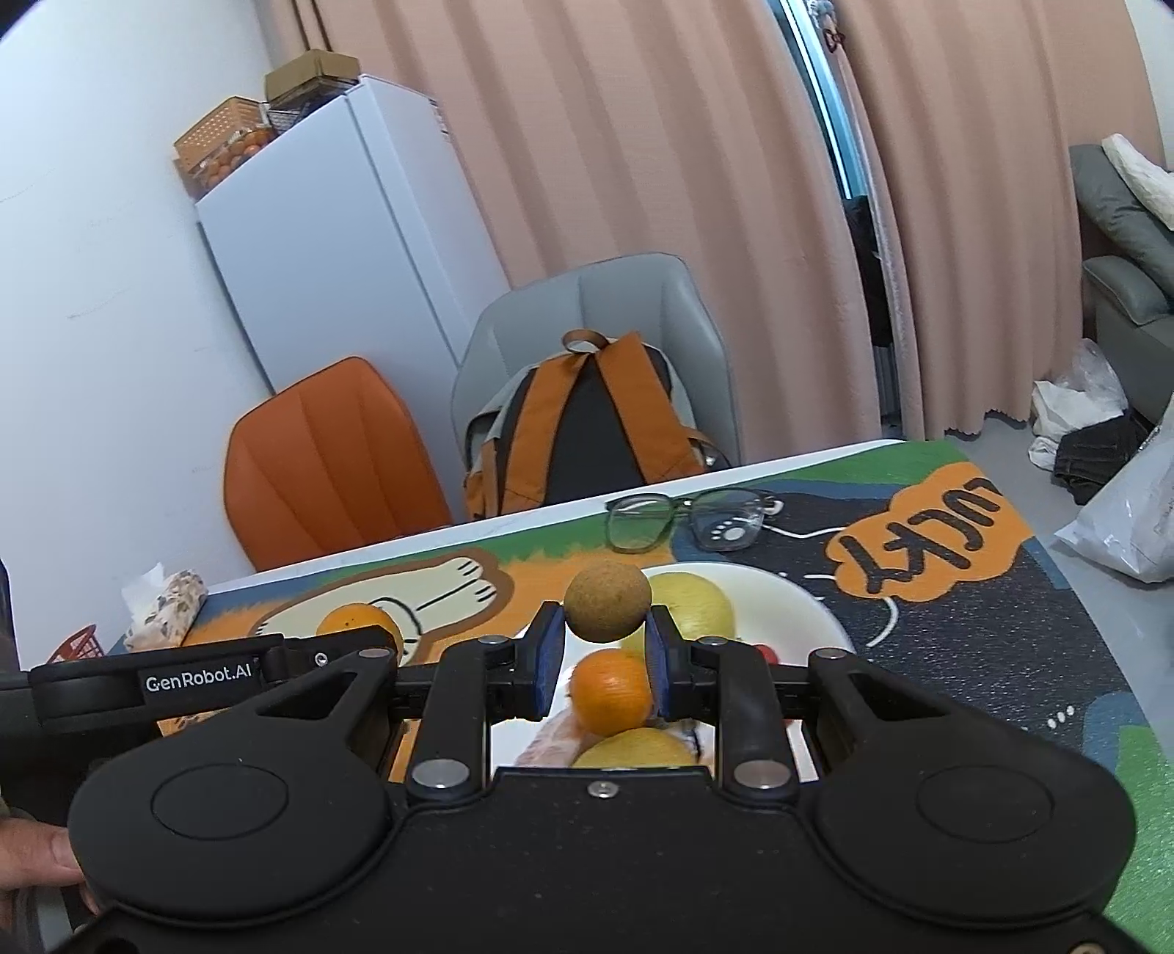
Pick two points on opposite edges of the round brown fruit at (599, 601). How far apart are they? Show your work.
Actual size ≈ 2.1 cm
Edge pixels: (563, 601), (651, 601)
Size in the image = 651 - 563 = 88 px
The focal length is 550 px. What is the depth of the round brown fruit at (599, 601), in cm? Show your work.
Depth = focal length * actual size / size in the image = 550 * 2.1 / 88 = 13.1 cm
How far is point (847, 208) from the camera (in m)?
1.337
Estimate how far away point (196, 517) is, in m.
0.888
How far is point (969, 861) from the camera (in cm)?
3.5
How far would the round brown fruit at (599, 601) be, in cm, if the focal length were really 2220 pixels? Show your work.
Depth = focal length * actual size / size in the image = 2220 * 2.1 / 88 = 53.0 cm
